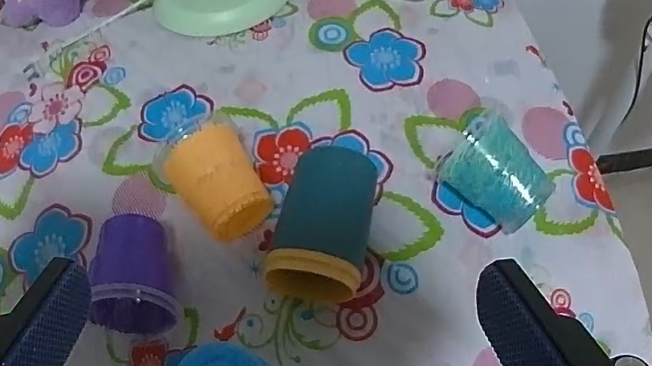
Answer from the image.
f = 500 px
**Tell me whether the orange cup @ (219,176) needs to go down or up in the image to reach the purple cup @ (133,271).**
down

**Is the orange cup @ (219,176) broader than 1 inch? Return a boolean.**
true

